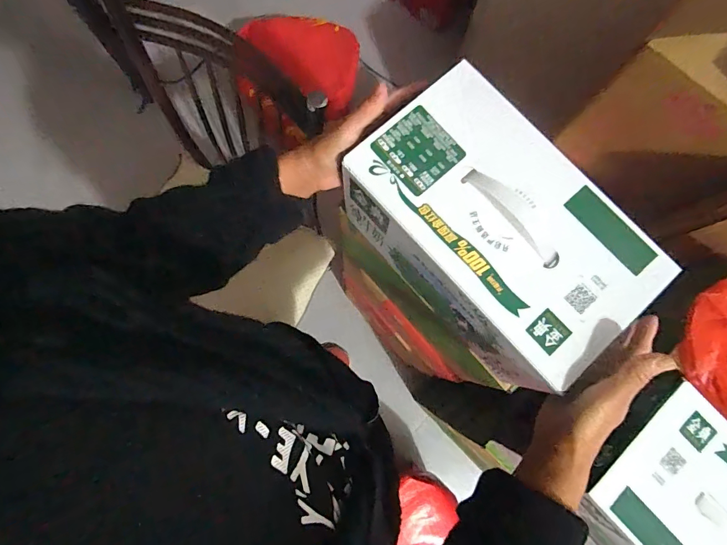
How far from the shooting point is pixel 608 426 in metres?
0.32

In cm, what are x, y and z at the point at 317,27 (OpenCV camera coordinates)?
(-14.4, -78.6, 131.9)

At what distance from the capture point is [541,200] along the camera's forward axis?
375 millimetres

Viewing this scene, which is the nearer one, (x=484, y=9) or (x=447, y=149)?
(x=447, y=149)

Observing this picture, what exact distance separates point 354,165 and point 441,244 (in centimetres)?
10.6

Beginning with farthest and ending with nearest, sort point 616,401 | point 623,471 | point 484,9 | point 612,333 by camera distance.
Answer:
point 484,9
point 623,471
point 612,333
point 616,401

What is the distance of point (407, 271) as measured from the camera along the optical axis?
47.0 centimetres

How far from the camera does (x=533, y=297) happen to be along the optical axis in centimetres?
35.9

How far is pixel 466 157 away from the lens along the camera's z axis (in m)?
0.38

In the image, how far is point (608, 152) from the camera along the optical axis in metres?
0.71

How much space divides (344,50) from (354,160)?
3.756ft

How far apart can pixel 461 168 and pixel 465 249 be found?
0.260ft

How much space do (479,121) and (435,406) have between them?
0.82 metres

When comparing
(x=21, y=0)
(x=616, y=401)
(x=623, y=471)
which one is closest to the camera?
(x=616, y=401)

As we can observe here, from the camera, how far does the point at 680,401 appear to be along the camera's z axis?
0.42 metres

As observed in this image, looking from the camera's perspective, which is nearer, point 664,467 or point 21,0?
point 664,467

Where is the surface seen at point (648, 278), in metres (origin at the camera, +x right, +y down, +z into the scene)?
(0.254, 0.005, 0.362)

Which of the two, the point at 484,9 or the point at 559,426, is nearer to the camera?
the point at 559,426

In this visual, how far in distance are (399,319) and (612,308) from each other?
1.255ft

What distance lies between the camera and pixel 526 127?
38.7cm

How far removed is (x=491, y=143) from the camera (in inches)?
15.18

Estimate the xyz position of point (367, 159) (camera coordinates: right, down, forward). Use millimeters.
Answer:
(5, -103, 376)

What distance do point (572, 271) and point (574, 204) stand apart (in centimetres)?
6.3
